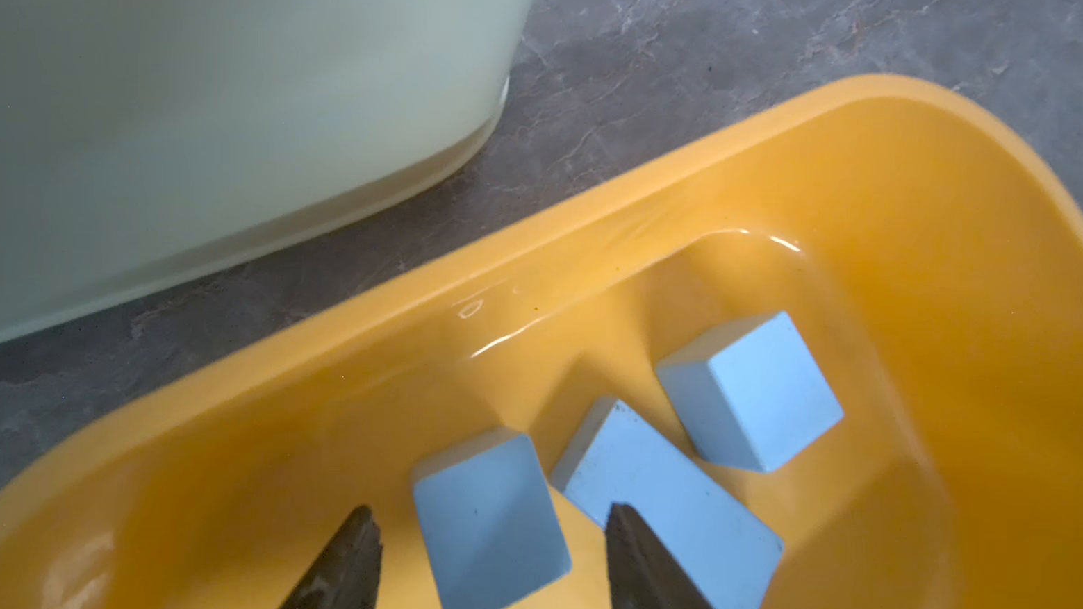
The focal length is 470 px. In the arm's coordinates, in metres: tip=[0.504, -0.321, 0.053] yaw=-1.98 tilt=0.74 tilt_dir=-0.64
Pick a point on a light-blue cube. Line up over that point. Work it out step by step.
Light-blue cube: pixel (488, 541)
Where the gripper would land: (483, 502)
Offset right in the picture ~ 0.002 m
Offset up in the picture ~ -0.008 m
Picture right, in the arm's axes = (cos(yaw), sin(yaw)) = (cos(-1.98), sin(-1.98)) = (-0.398, -0.917)
Picture up, in the arm's axes = (-sin(yaw), cos(yaw)) = (0.917, -0.398)
Move = offset right * picture right + offset up * picture up = 0.002 * (-0.398, -0.917) + (-0.008) * (0.917, -0.398) = (-0.008, 0.001) m
New position = tip + move = (0.504, -0.321) + (-0.008, 0.001) = (0.496, -0.320) m
Distance to move = sqrt((-0.008)**2 + 0.001**2) = 0.008 m
Lined up already (within 0.02 m)? 0.008 < 0.02, so yes
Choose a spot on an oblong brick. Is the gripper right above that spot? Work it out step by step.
Oblong brick: pixel (666, 508)
Where the gripper would land: (483, 502)
Offset right in the picture ~ 0.053 m
Offset up in the picture ~ -0.007 m
Picture right, in the arm's axes = (cos(yaw), sin(yaw)) = (cos(-1.98), sin(-1.98)) = (-0.398, -0.917)
Picture up, in the arm's axes = (-sin(yaw), cos(yaw)) = (0.917, -0.398)
Move = offset right * picture right + offset up * picture up = 0.053 * (-0.398, -0.917) + (-0.007) * (0.917, -0.398) = (-0.028, -0.046) m
New position = tip + move = (0.504, -0.321) + (-0.028, -0.046) = (0.476, -0.367) m
Distance to move = sqrt((-0.028)**2 + (-0.046)**2) = 0.054 m
Lined up (within 0.02 m)? 0.054 >= 0.02, so no
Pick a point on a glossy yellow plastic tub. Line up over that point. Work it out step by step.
Glossy yellow plastic tub: pixel (623, 192)
Where the gripper would land: (483, 502)
Offset right in the picture ~ 0.021 m
Offset up in the picture ~ 0.057 m
Picture right, in the arm's axes = (cos(yaw), sin(yaw)) = (cos(-1.98), sin(-1.98)) = (-0.398, -0.917)
Picture up, in the arm's axes = (-sin(yaw), cos(yaw)) = (0.917, -0.398)
Move = offset right * picture right + offset up * picture up = 0.021 * (-0.398, -0.917) + 0.057 * (0.917, -0.398) = (0.044, -0.042) m
New position = tip + move = (0.504, -0.321) + (0.044, -0.042) = (0.548, -0.363) m
Distance to move = sqrt(0.044**2 + (-0.042)**2) = 0.061 m
Lined up already (within 0.02 m)? 0.061 >= 0.02, so no
